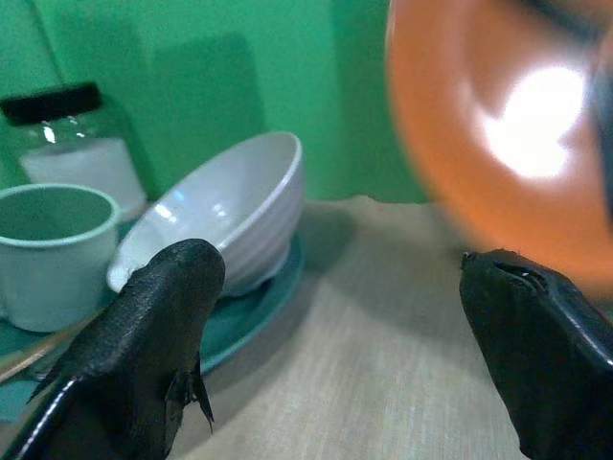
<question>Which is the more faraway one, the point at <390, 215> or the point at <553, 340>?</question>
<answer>The point at <390, 215></answer>
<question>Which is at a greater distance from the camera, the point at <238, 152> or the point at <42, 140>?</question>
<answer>The point at <42, 140></answer>
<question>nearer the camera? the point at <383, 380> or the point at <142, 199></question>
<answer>The point at <383, 380></answer>
